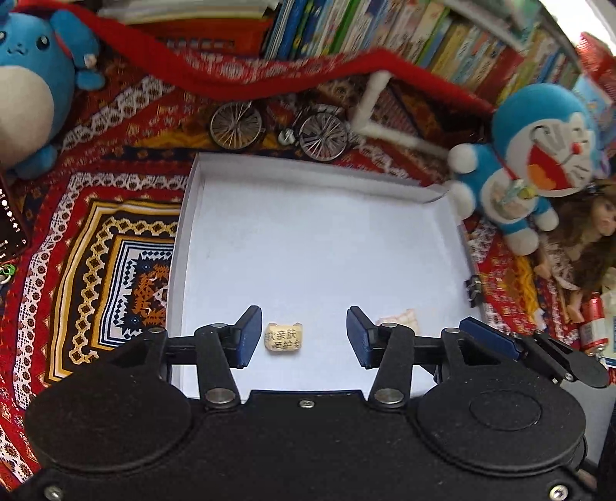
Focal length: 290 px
Which lies at a shorter distance from the camera: the point at 80,310 or the point at 394,51?
1) the point at 394,51 2) the point at 80,310

2)

From where this photo was taken, how far away is the white tray at pixel 185,215?
1) 7.9 cm 2) 23.1 cm 3) 13.5 cm 4) 39.3 cm

2)

So how far away from us is the point at 284,263 in this picture?
1) 26.3 cm 2) 11.8 cm 3) 17.6 cm 4) 7.9 cm

1)

Which is the more distant of the point at 206,260 and the point at 381,44?
1) the point at 381,44 2) the point at 206,260

1)

In three-dimensional space, how far apart are the white tray at pixel 185,215 and the point at 179,40?
1) 13.8 cm 2) 21.0 cm

2)

Compute the depth of the point at 179,40 in camera coordinates.
1) 11.8 cm 2) 5.8 cm 3) 24.2 cm

3)

Can you estimate how far the point at 381,44 is from the point at 284,263?
1) 17.9 cm 2) 31.6 cm

2)

Say the depth of the point at 319,171.
1) 19.3 cm 2) 12.6 cm 3) 29.5 cm

3)

